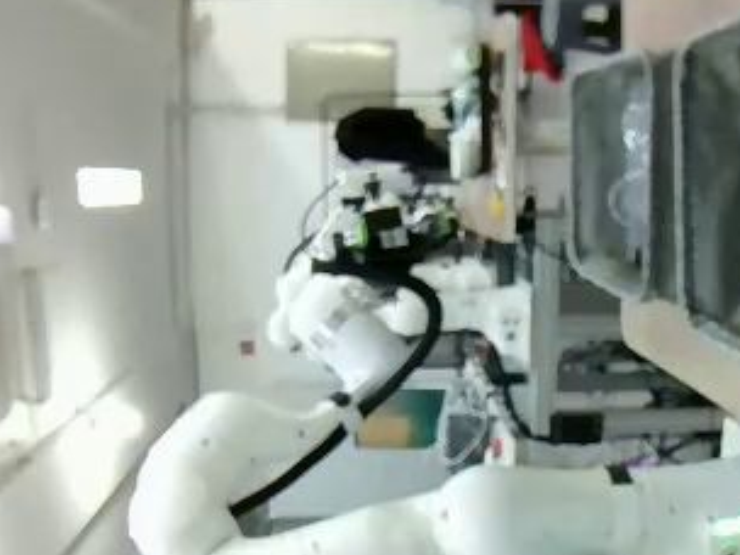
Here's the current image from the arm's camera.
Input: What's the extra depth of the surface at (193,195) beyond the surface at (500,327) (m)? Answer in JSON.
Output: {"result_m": 3.39}
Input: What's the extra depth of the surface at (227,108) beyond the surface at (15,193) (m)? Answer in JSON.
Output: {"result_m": 2.44}
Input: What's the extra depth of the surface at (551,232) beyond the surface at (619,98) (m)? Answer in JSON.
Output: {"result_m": 1.27}
